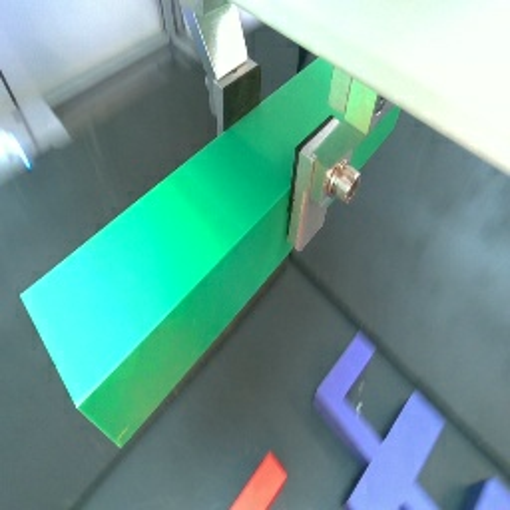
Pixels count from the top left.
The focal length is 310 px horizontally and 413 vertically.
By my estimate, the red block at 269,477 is 10.2 inches from the camera.
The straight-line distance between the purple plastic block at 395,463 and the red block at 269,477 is 4.2 inches.
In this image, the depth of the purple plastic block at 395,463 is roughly 10.4 inches.
